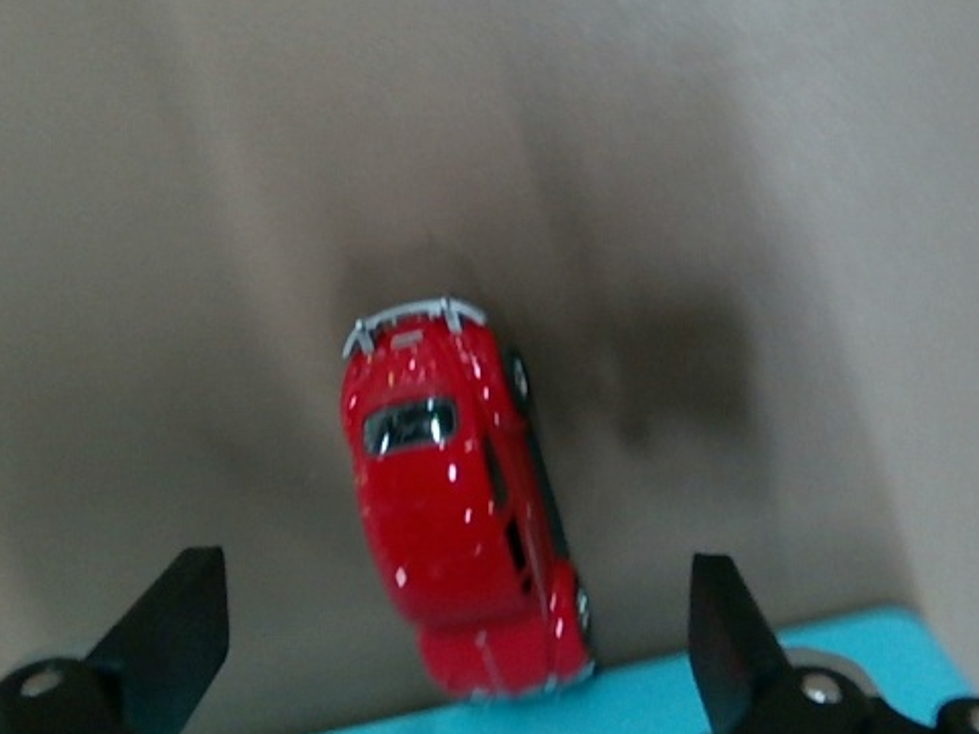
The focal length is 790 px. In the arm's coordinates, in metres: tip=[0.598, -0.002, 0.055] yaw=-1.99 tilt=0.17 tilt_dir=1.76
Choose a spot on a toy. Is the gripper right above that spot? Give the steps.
Toy: at (458, 508)
Where the gripper would land: (486, 515)
Error right in the picture ≈ -0.008 m
Error up in the picture ≈ 0.002 m
Picture right, in the arm's axes = (cos(yaw), sin(yaw)) = (cos(-1.99), sin(-1.99)) = (-0.407, -0.913)
Picture up, in the arm's axes = (-sin(yaw), cos(yaw)) = (0.913, -0.407)
Move = error right × picture right + error up × picture up = -0.008 × (-0.407, -0.913) + 0.002 × (0.913, -0.407) = (0.005, 0.006) m
Target = tip + move = (0.598, -0.002) + (0.005, 0.006) = (0.603, 0.004) m
Length of the move = √(0.005² + 0.006²) = 0.008 m
Lined up (within 0.02 m)? 0.008 < 0.02, so yes
